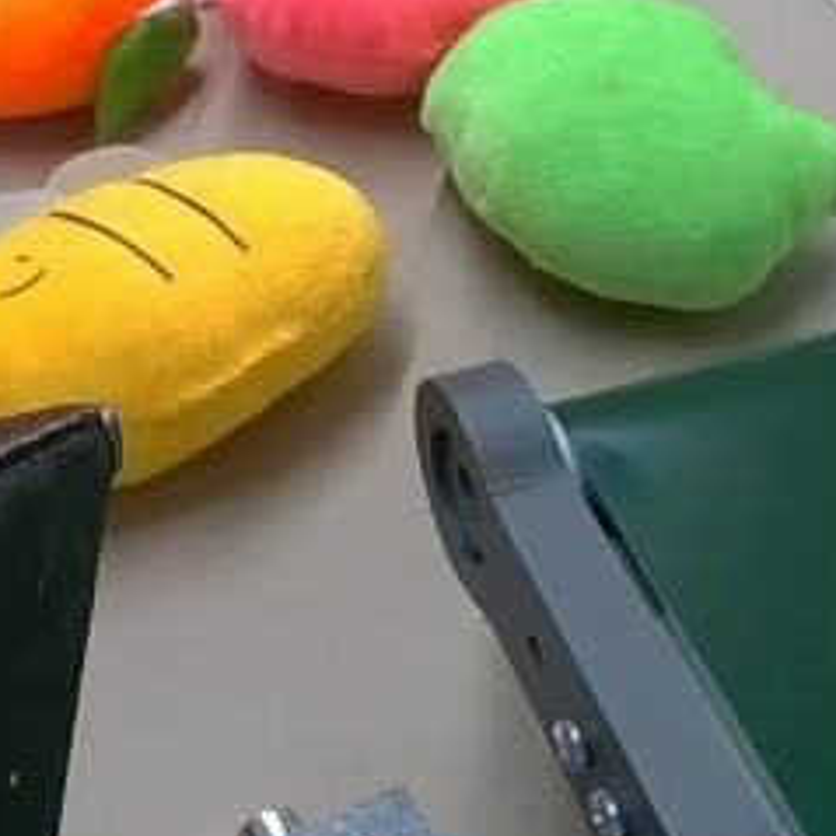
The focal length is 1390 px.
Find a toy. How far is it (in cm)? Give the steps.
Position in the image: (603, 124)
Opposite edges: (483, 25), (773, 267)
Span in pixels = √((773 − 483)² + (267 − 25)²) = 378 px
True span ≈ 9.0 cm
Distance from the camera = focal length × true span ÷ span in pixels = 1390 × 9.0 ÷ 378 = 33.1 cm
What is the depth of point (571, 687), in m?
0.19
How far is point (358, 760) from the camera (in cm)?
24.7
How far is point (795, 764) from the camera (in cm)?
18.7
